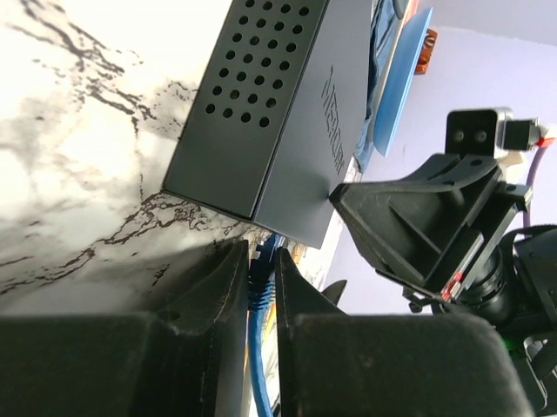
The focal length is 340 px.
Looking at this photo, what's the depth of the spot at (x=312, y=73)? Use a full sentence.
The camera is separated from the spot at (x=312, y=73) by 89 mm.
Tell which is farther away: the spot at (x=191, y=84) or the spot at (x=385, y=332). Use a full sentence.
Between the spot at (x=191, y=84) and the spot at (x=385, y=332), the object deeper in the scene is the spot at (x=191, y=84).
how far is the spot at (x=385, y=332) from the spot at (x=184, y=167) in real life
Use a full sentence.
The spot at (x=184, y=167) and the spot at (x=385, y=332) sit about 65 mm from each other.
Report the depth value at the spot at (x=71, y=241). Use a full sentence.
From the lens, the spot at (x=71, y=241) is about 64 mm away.
